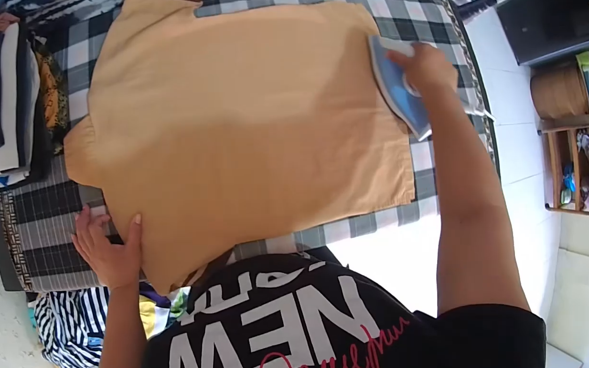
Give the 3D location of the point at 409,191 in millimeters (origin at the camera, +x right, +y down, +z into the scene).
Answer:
(221, 12, 529)

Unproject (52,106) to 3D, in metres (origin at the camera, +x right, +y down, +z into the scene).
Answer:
(-0.407, -0.145, 0.367)

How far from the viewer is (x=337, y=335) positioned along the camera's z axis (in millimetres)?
224

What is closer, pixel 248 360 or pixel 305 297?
pixel 248 360

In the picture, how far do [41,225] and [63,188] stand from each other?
90 mm

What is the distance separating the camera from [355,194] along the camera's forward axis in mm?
497

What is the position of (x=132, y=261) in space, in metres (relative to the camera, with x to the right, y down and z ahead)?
(-0.250, 0.121, 0.395)

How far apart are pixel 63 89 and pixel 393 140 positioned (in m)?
0.606

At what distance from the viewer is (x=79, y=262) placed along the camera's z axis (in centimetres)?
39.6

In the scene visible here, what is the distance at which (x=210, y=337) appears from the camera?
25.0cm

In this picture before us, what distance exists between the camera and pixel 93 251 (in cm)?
36.5

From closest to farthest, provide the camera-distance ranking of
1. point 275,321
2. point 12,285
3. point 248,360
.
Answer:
1. point 248,360
2. point 275,321
3. point 12,285

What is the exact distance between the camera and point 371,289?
269 mm

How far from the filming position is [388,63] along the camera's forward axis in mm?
485

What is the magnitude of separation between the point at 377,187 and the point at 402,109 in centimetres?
14.9

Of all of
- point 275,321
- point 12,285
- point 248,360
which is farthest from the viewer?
point 12,285

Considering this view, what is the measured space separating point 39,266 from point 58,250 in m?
0.064

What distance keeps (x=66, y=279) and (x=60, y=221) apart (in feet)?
0.359

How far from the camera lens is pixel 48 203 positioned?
1.257 feet

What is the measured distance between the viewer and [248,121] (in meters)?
0.462

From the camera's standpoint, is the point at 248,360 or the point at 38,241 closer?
the point at 248,360

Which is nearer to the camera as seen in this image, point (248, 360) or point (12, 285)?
point (248, 360)

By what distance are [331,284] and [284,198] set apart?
0.214 meters
